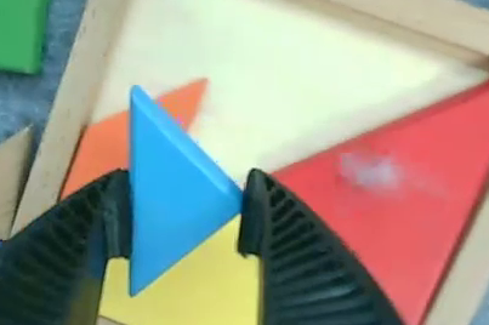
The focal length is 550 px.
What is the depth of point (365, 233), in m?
0.14
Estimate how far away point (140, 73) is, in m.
0.15
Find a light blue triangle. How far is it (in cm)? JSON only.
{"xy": [170, 182], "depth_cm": 11.1}
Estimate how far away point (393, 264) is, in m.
0.14
